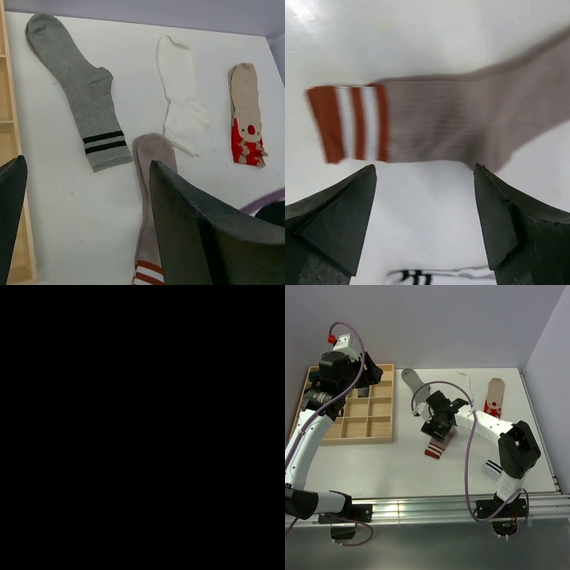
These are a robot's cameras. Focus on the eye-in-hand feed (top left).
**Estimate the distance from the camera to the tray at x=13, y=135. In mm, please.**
449

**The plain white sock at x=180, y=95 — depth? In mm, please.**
661

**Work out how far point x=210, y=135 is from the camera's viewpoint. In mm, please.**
675

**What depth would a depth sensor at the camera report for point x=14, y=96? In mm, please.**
449

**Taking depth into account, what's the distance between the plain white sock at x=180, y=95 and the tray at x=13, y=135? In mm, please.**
355

